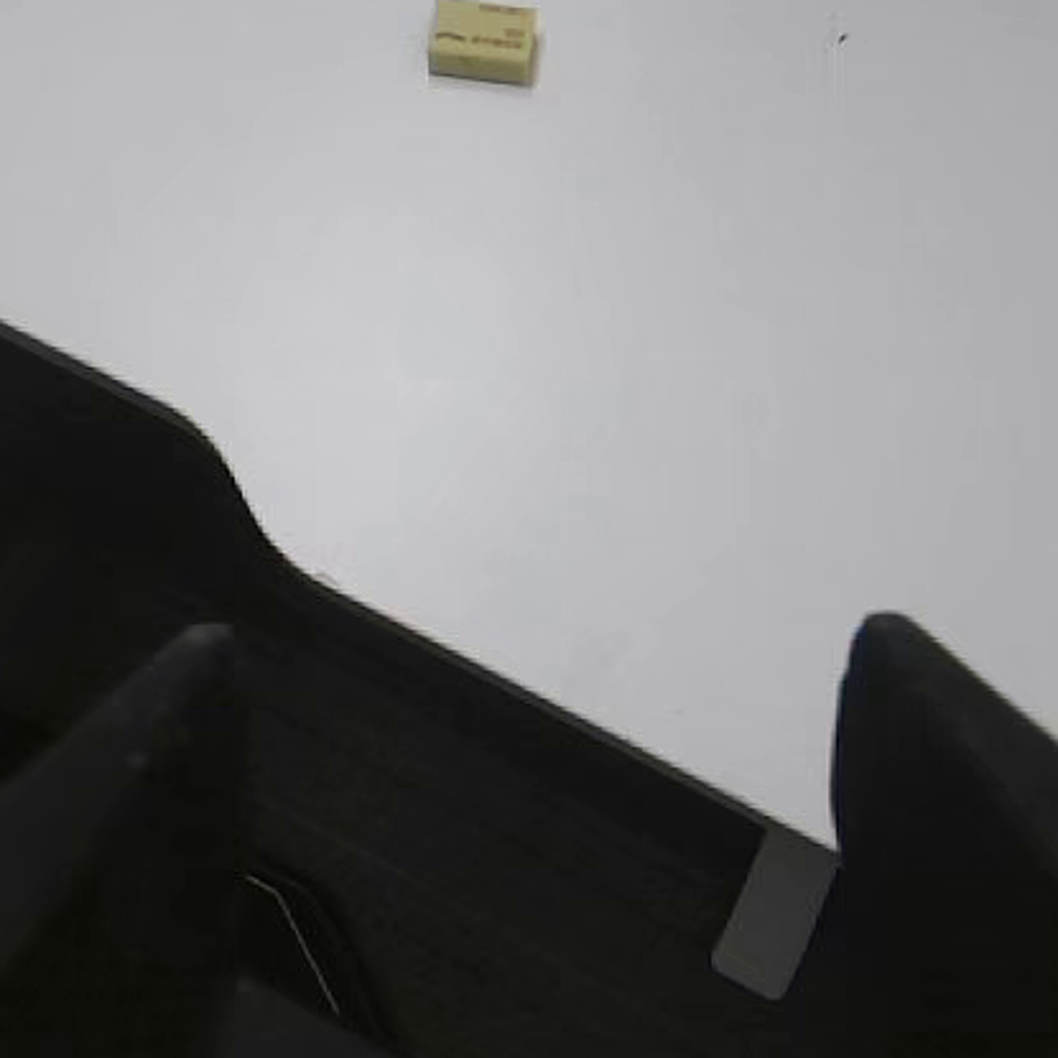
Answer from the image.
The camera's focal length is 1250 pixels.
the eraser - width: 3.2 cm
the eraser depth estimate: 38.0 cm
